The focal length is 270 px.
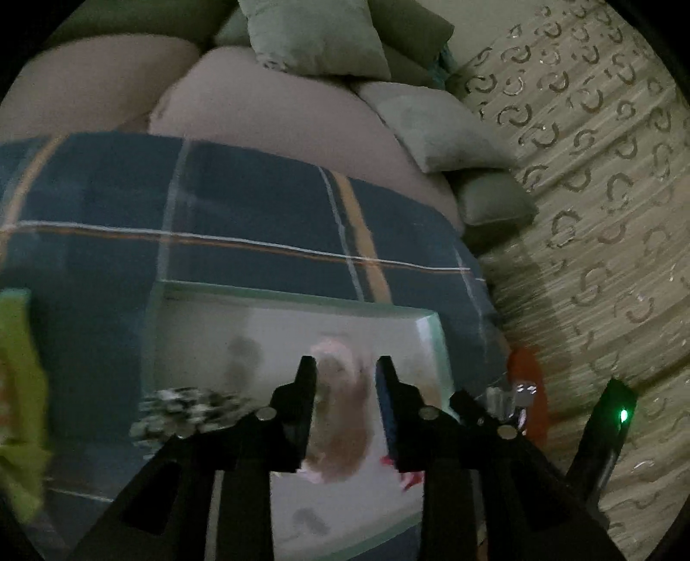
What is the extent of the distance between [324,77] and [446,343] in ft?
2.288

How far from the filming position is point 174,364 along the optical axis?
161 millimetres

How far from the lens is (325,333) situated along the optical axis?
0.812 ft

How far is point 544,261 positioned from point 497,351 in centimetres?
64.8

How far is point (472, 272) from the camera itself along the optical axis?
455 millimetres

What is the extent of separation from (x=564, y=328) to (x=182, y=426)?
108.5 cm

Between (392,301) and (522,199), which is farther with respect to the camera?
(522,199)

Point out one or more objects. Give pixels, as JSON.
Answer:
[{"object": "blurred pink soft toy", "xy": [341, 414]}]

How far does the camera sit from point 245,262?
9.09 inches

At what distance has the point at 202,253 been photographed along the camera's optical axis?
0.684 ft

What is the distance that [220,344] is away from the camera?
7.40 inches

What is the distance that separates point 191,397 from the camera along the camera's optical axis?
0.126 metres

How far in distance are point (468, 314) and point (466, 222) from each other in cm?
39.3

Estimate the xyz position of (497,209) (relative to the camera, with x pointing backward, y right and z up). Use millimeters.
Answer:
(-644, 444, 252)

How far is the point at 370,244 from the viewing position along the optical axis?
1.129 ft

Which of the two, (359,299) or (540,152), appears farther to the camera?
(540,152)

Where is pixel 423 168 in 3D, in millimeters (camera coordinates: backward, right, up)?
(-514, 175, 282)

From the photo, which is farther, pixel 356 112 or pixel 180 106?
pixel 356 112
